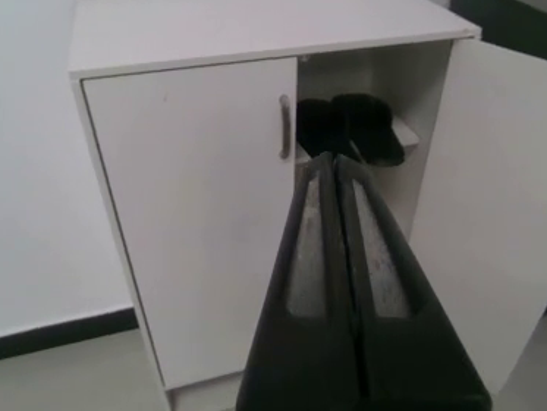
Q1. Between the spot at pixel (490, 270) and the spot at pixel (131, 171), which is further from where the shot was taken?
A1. The spot at pixel (490, 270).

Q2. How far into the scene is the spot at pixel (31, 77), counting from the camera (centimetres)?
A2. 73.2cm.

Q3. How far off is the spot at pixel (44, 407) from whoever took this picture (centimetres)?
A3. 99.7cm.

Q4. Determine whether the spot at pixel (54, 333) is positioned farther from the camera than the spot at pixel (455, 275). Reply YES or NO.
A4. YES.

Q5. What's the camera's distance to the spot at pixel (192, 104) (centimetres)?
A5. 53.0cm.

